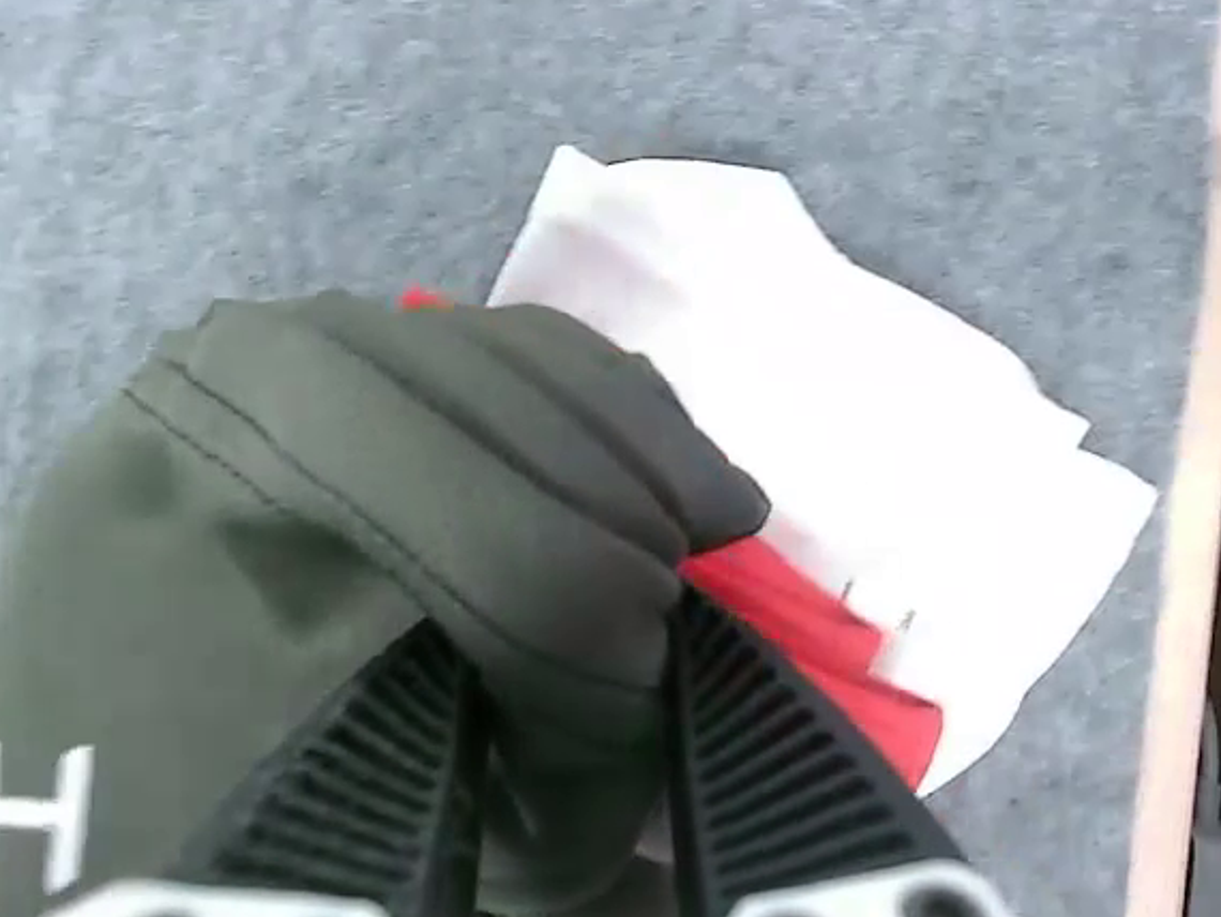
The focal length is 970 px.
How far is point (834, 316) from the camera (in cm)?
22.1
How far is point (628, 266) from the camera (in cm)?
22.9
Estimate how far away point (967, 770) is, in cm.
22.1
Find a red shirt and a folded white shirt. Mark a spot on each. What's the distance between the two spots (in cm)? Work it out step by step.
Red shirt: at (808, 635), depth ≈ 19.6 cm
Folded white shirt: at (875, 440), depth ≈ 21.7 cm
Difference across the image ≈ 4.4 cm
Depth difference = 21.7 − 19.6 = 2.1 cm
Straight-line distance = √(difference across the image² + depth difference²) = √(4.4² + 2.1²) = 4.9 cm
